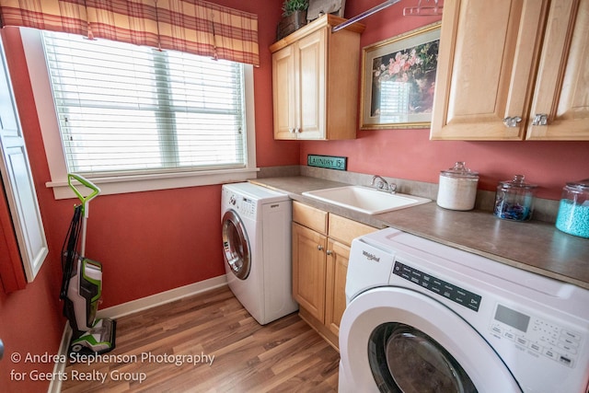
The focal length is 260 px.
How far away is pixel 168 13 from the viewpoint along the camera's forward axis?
179 centimetres

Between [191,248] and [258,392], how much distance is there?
4.08 ft

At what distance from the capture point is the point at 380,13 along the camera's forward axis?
1765 mm

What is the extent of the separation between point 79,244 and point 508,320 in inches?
91.0

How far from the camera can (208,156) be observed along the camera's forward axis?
7.37ft

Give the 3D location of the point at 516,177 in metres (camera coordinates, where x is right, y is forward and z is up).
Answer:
(1.07, 1.27, 0.09)

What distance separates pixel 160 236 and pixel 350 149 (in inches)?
66.4

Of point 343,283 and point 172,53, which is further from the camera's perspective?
point 172,53

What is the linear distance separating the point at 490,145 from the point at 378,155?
0.70m

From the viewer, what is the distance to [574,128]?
88cm

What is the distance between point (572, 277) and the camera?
74cm

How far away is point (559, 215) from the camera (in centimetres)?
111

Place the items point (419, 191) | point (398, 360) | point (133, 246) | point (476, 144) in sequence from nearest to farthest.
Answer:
point (398, 360) → point (476, 144) → point (419, 191) → point (133, 246)

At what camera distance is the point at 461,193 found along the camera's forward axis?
1362mm

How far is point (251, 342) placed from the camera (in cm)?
178

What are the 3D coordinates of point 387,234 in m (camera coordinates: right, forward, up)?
(0.40, 1.12, -0.16)

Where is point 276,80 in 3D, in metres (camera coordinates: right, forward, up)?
(-0.16, 2.34, 1.03)

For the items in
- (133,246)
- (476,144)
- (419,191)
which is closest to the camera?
(476,144)

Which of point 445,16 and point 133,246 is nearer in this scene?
point 445,16

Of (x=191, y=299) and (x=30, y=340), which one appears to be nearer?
(x=30, y=340)

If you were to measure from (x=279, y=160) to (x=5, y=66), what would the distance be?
1842 mm

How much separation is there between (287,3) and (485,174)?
1867 mm

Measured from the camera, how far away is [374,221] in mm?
1271
